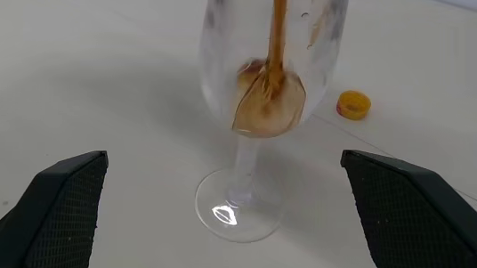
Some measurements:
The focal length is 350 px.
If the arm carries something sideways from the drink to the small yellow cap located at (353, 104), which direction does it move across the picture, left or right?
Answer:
Right.
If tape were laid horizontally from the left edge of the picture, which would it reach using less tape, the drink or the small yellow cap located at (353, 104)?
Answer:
The drink.
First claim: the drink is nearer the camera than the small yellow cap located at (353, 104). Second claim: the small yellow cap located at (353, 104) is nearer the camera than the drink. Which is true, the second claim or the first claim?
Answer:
The first claim.
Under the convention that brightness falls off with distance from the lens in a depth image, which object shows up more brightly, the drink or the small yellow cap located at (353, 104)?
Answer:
The drink.
